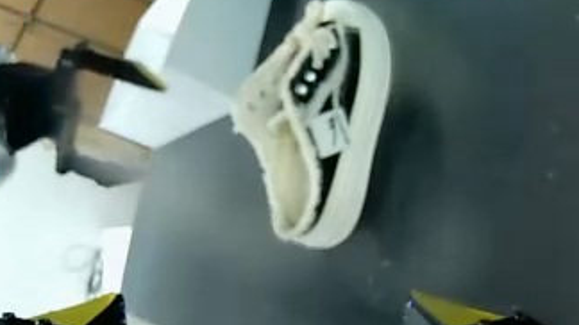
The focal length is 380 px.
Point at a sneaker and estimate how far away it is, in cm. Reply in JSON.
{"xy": [311, 120], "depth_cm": 30.6}
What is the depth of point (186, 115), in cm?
63.0
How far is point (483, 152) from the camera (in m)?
0.246
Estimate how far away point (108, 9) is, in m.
1.567
